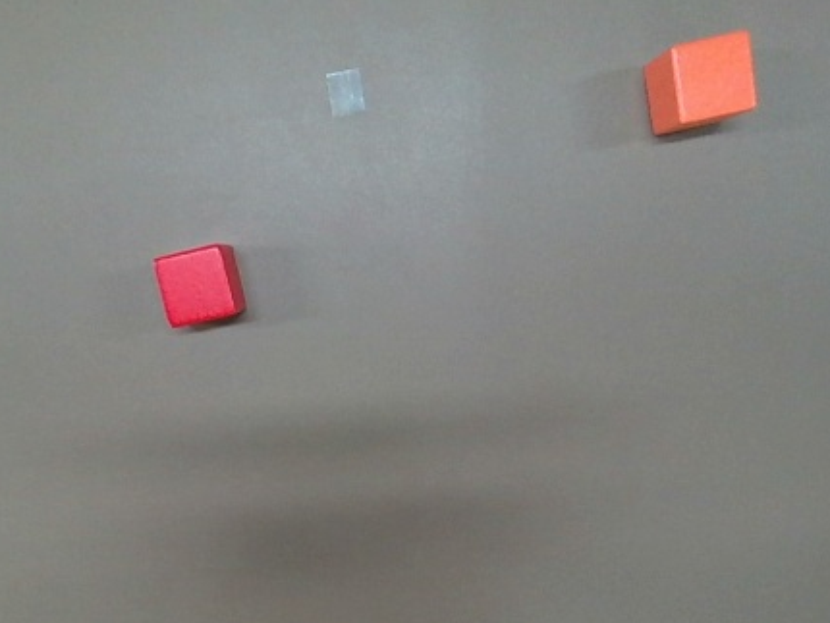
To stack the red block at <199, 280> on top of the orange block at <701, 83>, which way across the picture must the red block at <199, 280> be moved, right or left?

Right.

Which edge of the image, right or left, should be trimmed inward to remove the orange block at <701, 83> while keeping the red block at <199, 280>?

Right.

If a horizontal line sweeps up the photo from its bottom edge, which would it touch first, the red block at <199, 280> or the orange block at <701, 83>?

The red block.

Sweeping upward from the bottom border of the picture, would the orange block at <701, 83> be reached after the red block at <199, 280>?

Yes.

